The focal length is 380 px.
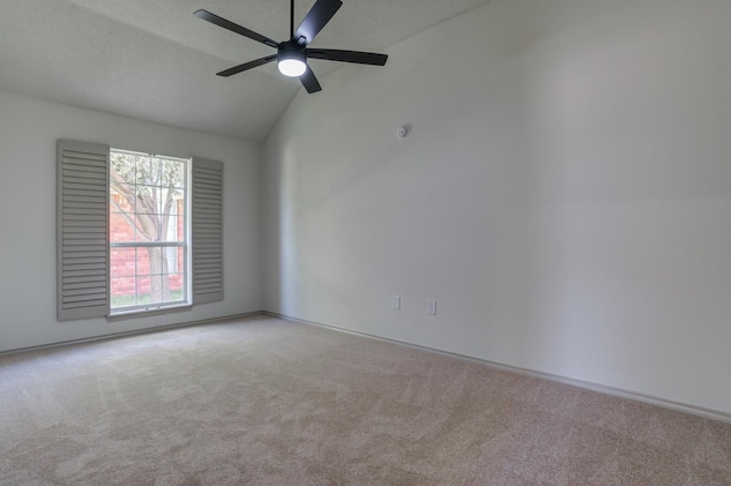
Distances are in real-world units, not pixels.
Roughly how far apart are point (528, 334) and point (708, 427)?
110cm

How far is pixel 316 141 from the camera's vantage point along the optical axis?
466cm

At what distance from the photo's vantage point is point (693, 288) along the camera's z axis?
2312 mm

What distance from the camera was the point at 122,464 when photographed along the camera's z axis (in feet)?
5.93

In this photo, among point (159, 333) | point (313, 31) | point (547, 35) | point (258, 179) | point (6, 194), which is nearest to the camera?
point (313, 31)

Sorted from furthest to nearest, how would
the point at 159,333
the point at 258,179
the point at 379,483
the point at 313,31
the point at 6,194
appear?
the point at 258,179
the point at 159,333
the point at 6,194
the point at 313,31
the point at 379,483

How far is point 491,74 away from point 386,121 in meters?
1.14

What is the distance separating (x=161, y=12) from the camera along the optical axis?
316cm

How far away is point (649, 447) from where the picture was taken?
1966 millimetres

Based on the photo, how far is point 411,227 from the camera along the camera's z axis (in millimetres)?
3704

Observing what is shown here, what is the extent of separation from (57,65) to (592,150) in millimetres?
4623

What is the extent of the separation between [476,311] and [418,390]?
93cm

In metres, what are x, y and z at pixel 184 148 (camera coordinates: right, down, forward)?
(-2.30, -1.20, 4.77)

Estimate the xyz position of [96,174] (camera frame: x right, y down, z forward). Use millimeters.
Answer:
(-2889, -732, 4031)

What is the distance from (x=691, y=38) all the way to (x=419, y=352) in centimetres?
300

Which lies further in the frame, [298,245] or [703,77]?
[298,245]

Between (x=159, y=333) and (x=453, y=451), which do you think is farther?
(x=159, y=333)

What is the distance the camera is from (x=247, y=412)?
236 cm

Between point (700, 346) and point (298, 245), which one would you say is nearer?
point (700, 346)

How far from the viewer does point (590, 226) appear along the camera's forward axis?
268cm

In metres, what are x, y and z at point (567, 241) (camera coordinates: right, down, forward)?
(1.49, -0.01, 2.78)

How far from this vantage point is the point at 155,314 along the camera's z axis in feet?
14.8

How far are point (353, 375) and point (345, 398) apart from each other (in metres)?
0.44
